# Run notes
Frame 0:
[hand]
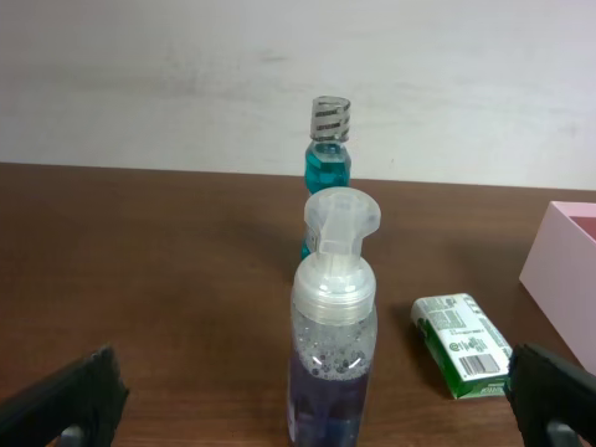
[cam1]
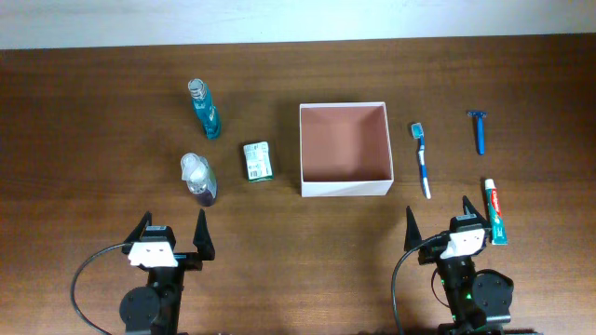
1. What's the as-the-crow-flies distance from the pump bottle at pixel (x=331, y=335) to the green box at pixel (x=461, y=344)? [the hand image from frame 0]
~16.2 cm
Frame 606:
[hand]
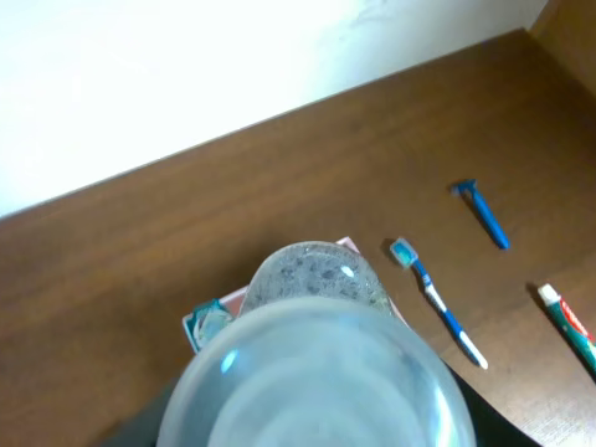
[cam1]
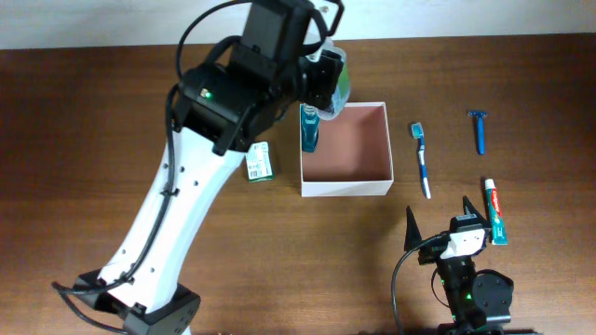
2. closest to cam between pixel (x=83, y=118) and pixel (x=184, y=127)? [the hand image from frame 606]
Pixel (x=83, y=118)
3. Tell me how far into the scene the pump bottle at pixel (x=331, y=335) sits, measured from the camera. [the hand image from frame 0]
~17.9 cm
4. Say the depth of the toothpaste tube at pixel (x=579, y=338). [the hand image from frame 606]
~49.0 cm
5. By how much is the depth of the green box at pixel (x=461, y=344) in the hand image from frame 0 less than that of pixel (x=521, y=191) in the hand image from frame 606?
31.5 cm
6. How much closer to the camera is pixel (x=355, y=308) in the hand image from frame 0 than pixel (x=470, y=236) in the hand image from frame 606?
38.6 cm
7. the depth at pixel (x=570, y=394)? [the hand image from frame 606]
~47.4 cm
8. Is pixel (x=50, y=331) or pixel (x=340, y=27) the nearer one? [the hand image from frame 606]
Pixel (x=50, y=331)
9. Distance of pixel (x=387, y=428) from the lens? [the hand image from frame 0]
~26.4 cm
